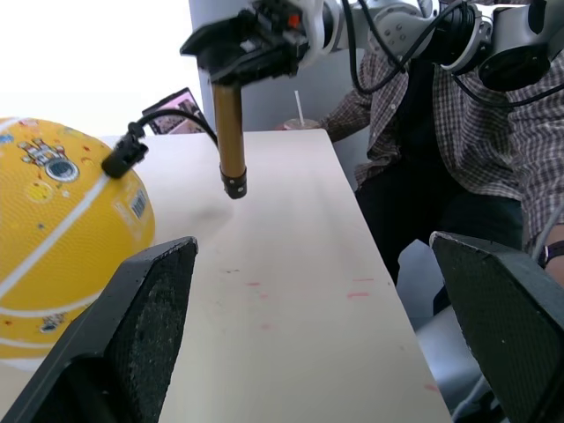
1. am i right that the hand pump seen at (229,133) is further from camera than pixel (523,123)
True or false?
false
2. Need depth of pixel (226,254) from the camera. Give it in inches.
It's 15.0 in away.
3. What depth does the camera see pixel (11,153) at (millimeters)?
Somewhere near 214 mm.
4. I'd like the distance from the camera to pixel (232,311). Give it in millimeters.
Approximately 310 mm.
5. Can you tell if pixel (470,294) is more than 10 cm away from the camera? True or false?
false
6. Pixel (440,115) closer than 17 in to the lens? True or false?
false
